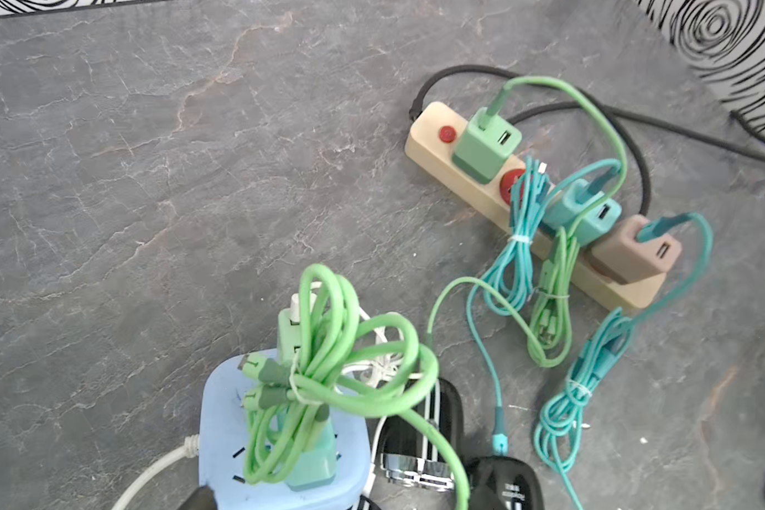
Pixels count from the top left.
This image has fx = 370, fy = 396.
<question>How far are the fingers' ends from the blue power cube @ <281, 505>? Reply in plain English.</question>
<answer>120mm, roughly.</answer>
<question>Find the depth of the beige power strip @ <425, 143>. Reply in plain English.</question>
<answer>Its depth is about 341mm.</answer>
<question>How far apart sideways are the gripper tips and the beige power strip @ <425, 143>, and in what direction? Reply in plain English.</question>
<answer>About 75mm to the right, I think.</answer>
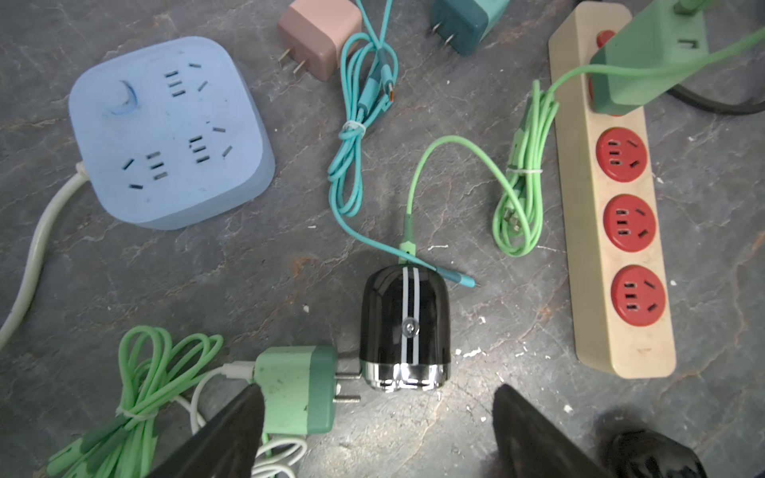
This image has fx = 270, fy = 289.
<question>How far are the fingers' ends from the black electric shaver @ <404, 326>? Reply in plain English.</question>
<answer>62mm, roughly.</answer>
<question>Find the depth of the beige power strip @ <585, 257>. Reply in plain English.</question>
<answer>Its depth is about 189mm.</answer>
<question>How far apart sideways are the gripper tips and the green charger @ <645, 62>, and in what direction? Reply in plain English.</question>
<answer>About 150mm to the right, I think.</answer>
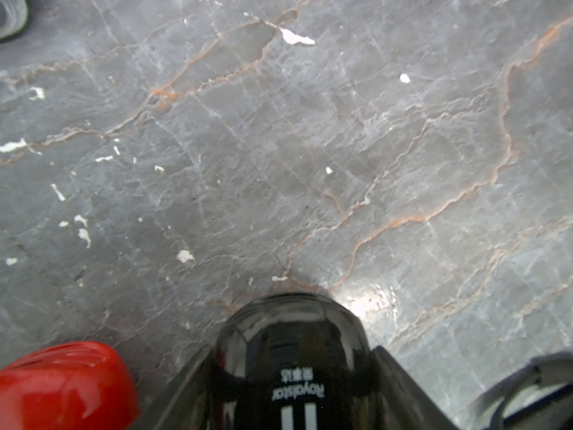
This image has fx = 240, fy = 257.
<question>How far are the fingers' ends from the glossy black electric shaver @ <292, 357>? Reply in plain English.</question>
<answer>25mm, roughly.</answer>
